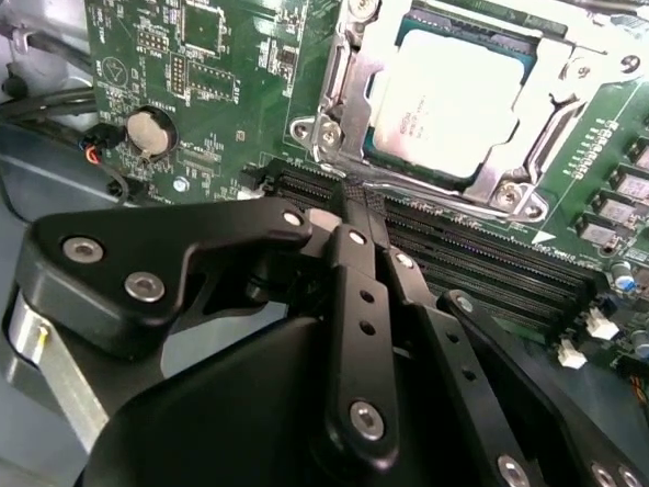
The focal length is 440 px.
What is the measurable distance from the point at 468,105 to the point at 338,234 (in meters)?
0.07

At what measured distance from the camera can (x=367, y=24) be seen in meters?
0.14

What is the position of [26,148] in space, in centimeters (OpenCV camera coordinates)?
(-15.9, -5.1, 22.8)

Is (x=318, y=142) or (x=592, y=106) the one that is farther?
(x=318, y=142)

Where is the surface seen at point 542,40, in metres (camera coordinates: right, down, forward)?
(0.064, -0.060, 0.127)

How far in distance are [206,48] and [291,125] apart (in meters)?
0.04

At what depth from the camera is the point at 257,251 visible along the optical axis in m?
0.10

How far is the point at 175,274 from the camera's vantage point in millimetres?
77

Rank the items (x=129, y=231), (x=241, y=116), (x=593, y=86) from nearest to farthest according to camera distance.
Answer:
(x=129, y=231) < (x=593, y=86) < (x=241, y=116)

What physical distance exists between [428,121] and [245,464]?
0.405 ft

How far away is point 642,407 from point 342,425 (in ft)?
0.60

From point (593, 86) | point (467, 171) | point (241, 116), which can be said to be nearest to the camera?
point (593, 86)

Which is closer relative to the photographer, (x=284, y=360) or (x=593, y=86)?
(x=284, y=360)

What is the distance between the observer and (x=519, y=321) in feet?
0.64

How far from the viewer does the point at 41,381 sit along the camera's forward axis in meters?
0.08

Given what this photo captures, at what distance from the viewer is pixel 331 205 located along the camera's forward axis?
149 millimetres

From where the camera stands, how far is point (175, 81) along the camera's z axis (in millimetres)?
175

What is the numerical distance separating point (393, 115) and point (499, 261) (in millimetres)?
77

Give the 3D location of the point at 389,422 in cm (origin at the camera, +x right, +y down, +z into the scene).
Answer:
(1.0, 2.6, 6.4)

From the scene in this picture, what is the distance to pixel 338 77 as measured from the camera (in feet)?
0.49

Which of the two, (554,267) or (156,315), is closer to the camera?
(156,315)

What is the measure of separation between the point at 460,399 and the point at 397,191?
0.11 meters

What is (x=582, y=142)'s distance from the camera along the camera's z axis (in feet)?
0.47
